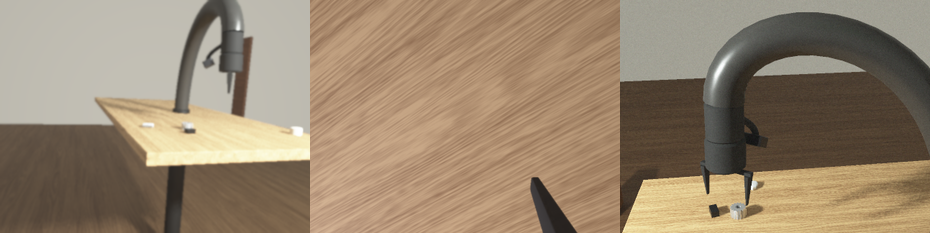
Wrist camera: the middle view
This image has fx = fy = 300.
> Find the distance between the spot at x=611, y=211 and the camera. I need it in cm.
28.9 cm
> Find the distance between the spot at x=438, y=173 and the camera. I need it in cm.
26.7 cm
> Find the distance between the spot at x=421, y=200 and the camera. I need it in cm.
28.1 cm
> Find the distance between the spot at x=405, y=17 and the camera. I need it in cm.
20.5 cm
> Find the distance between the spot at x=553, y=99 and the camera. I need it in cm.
23.5 cm
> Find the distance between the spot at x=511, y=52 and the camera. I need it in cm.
21.7 cm
